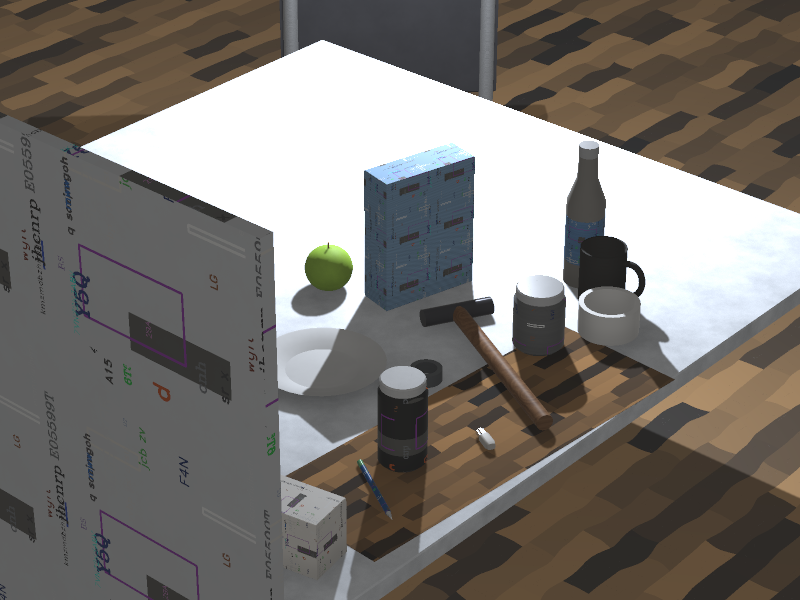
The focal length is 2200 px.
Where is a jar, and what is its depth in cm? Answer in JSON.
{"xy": [539, 315], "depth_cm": 316.7}
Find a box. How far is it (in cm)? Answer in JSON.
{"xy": [418, 225], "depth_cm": 328.2}
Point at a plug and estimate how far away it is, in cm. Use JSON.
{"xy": [485, 439], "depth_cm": 299.9}
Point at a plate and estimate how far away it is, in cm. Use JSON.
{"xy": [327, 361], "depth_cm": 318.8}
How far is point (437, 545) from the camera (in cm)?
282.4
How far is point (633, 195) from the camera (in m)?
3.646
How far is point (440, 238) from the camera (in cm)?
332.0
